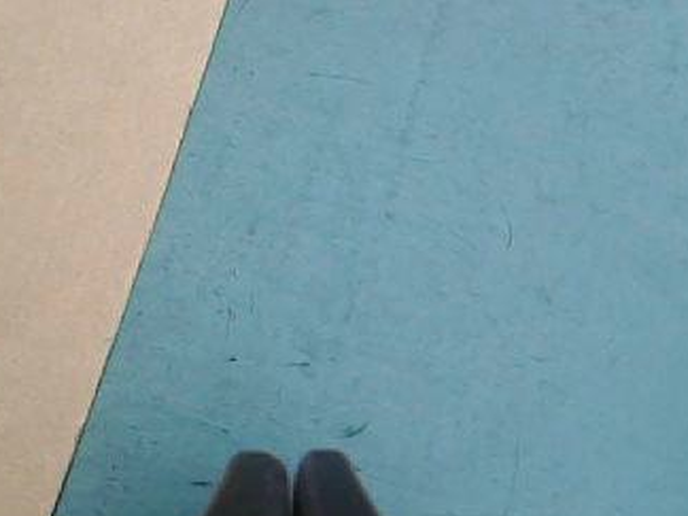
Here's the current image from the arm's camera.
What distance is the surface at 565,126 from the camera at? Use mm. 318 millimetres.
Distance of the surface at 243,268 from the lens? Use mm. 295 millimetres.
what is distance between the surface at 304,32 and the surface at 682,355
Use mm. 144 millimetres.
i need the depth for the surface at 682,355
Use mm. 307 millimetres.
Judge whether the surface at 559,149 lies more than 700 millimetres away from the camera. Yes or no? No.
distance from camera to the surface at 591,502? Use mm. 294 millimetres.
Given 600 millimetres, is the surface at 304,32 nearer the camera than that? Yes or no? Yes.
